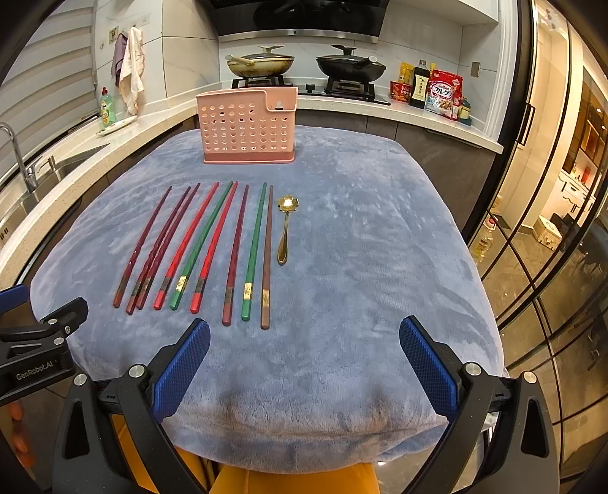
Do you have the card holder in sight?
No
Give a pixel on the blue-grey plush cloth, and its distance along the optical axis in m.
(361, 266), 0.26 m
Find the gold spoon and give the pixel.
(284, 227)
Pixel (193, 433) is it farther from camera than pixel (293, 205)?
No
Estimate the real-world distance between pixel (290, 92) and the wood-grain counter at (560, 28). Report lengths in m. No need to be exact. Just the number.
Not in the image
